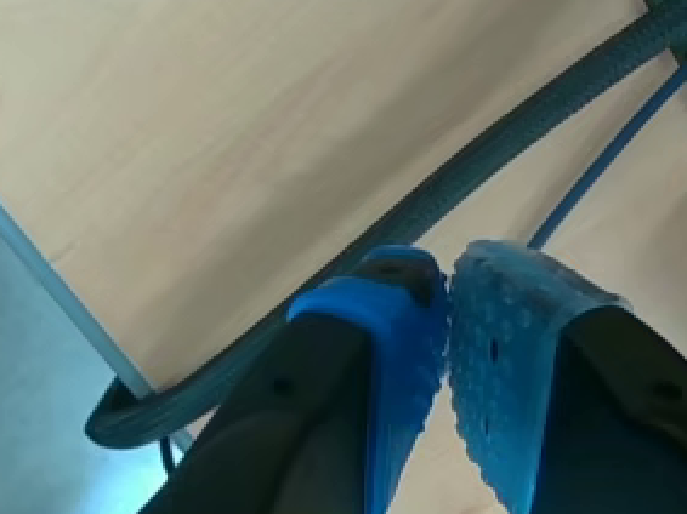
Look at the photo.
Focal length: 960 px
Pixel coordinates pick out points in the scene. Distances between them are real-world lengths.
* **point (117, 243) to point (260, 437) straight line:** 28.5 centimeters
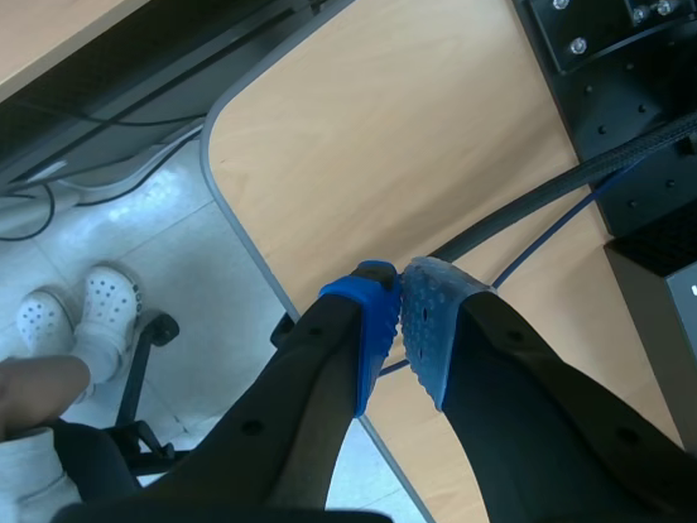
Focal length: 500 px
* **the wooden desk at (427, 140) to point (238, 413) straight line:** 31.2 centimeters
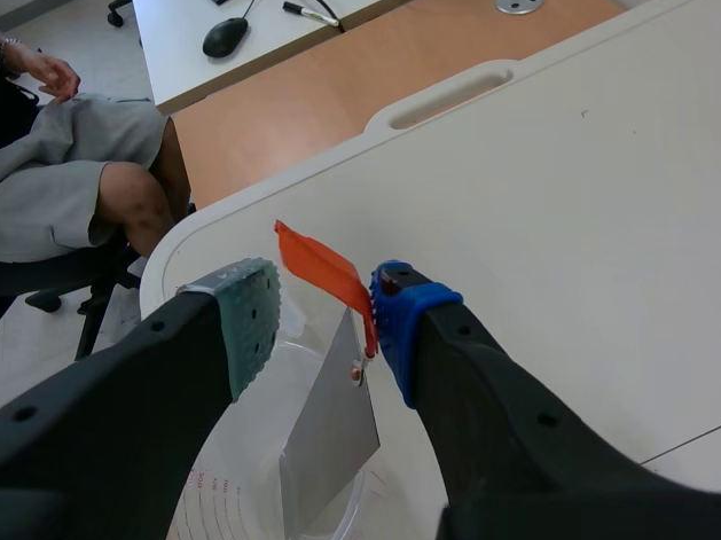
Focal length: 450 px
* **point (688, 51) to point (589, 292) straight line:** 20.3 centimeters
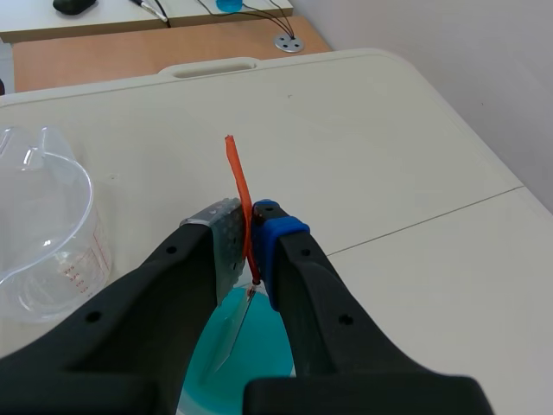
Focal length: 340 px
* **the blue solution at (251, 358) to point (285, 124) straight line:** 24.3 centimeters
